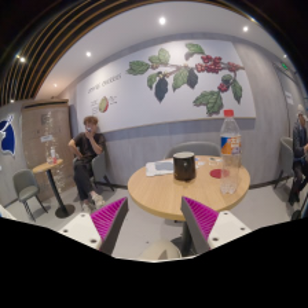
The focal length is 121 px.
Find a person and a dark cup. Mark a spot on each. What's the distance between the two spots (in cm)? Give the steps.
Person: at (88, 152), depth ~ 171.6 cm
Dark cup: at (183, 166), depth ~ 44.1 cm
Offset across the image ~ 115.1 cm
Depth offset = 171.6 - 44.1 = 127.5 cm
Straight-line distance = sqrt(offset across the image**2 + depth offset**2) = sqrt(115.1**2 + 127.5**2) = 171.8 cm
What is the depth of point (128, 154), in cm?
182.6
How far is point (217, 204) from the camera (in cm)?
27.3
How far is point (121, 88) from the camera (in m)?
1.545
